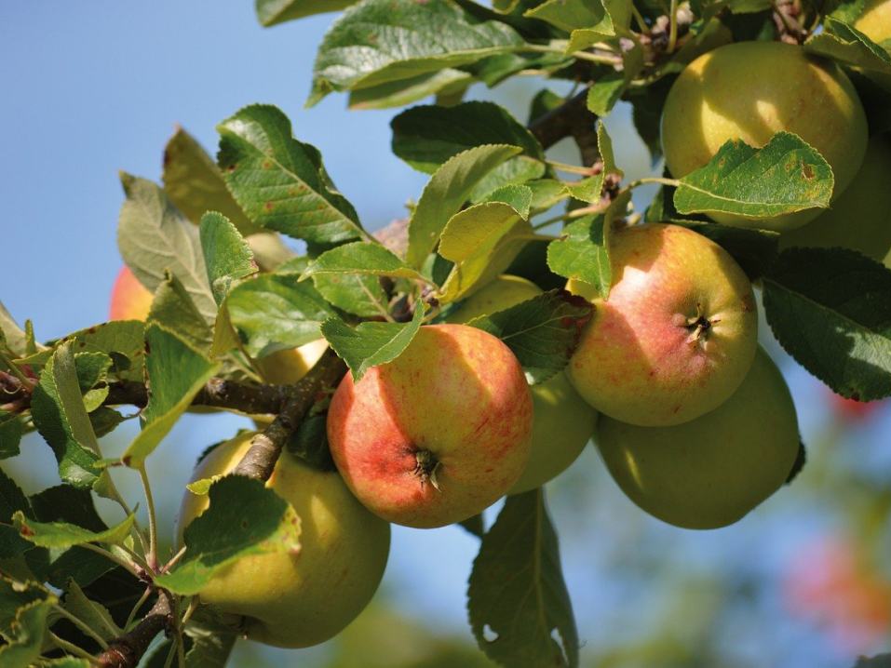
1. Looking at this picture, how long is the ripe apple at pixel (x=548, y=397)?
6.9 cm
